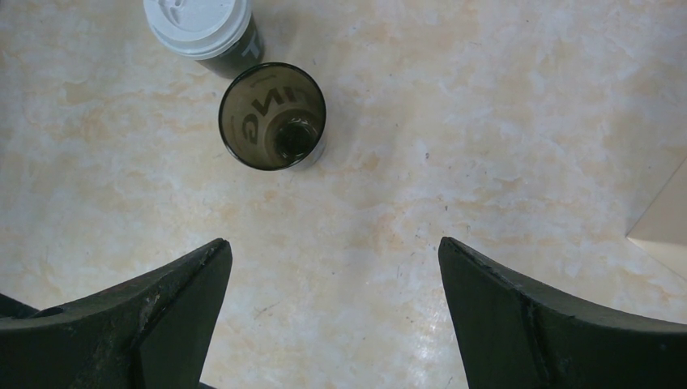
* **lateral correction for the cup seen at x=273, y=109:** left
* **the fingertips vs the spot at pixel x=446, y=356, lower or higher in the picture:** higher
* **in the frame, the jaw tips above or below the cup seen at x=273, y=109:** below
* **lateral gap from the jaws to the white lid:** 12 cm left
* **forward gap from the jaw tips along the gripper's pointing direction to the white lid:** 21 cm
